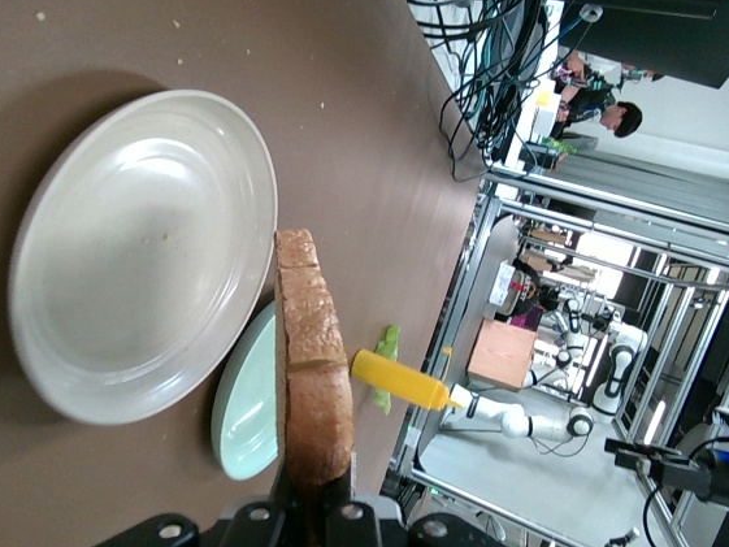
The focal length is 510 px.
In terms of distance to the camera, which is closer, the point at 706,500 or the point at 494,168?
the point at 706,500

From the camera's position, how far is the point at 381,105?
1.872 feet

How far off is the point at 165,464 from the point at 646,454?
2.081ft

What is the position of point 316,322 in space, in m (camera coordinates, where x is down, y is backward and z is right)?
(0.015, -0.153, -0.015)

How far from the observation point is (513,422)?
2.653m

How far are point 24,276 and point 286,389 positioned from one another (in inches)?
6.18

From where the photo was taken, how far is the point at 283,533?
11.5cm

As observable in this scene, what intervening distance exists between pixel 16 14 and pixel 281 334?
168 millimetres

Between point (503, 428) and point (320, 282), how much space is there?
2.754 metres

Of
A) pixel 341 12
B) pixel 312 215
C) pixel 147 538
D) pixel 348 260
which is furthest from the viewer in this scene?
pixel 348 260

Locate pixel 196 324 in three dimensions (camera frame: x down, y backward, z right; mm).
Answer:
(36, -357, -120)

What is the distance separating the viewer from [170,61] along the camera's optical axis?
0.900ft

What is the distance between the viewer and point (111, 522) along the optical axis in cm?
34.9

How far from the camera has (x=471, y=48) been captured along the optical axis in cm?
80.5

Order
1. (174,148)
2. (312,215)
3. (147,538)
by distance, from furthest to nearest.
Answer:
(312,215) > (174,148) > (147,538)

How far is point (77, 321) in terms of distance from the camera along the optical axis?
0.260 meters

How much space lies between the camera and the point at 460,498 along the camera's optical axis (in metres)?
2.168

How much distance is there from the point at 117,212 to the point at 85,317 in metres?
0.059

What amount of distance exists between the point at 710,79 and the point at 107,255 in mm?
1026

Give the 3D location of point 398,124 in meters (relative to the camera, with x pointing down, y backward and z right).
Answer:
(-0.188, -0.639, 0.042)

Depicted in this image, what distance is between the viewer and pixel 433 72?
706 millimetres

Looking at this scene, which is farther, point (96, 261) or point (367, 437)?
point (367, 437)

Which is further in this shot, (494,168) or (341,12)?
(494,168)
